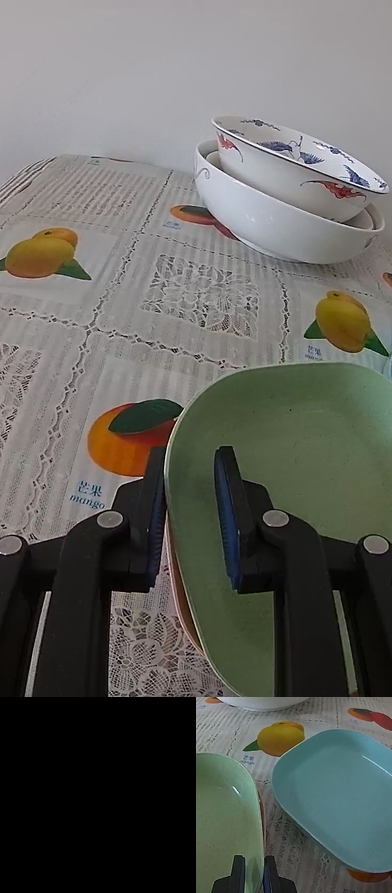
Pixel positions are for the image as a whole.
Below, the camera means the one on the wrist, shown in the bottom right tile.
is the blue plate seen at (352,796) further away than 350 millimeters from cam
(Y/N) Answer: N
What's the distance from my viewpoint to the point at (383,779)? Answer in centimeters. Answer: 20.7 centimeters.
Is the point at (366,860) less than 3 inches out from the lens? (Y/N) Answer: N
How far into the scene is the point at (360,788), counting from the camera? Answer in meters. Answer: About 0.202 meters.
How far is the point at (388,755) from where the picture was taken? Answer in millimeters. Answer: I'd estimate 209 millimeters.
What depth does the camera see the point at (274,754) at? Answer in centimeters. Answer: About 22.9 centimeters from the camera.
